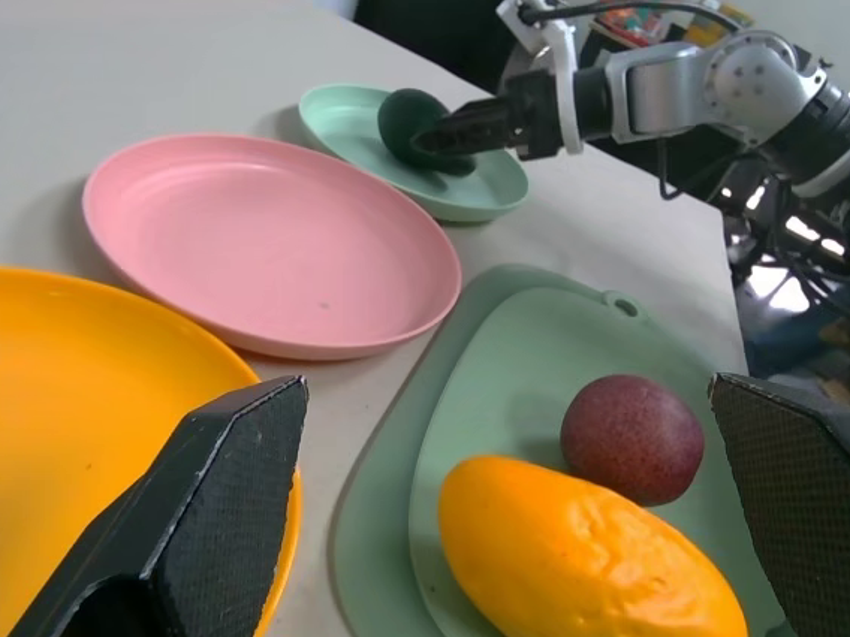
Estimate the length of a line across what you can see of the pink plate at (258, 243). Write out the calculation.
Real size ≈ 17.7 cm
Edge pixels: (87, 186), (451, 307)
Size in pixels = √((451 − 87)² + (307 − 186)²) = 384 px
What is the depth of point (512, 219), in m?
0.471
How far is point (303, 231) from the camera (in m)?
0.341
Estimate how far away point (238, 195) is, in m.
0.344
